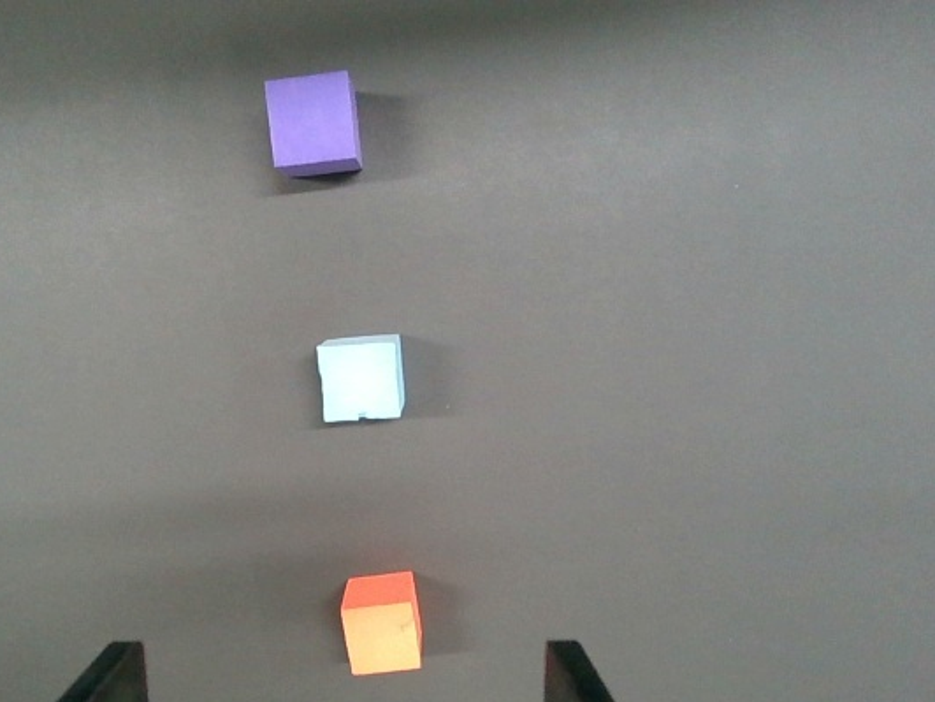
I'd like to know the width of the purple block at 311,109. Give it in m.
0.061 m.
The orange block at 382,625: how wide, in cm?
6.5 cm.
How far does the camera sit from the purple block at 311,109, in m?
0.483 m.
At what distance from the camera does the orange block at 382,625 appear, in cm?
56.7 cm.
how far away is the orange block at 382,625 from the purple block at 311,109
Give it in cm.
40.4 cm.
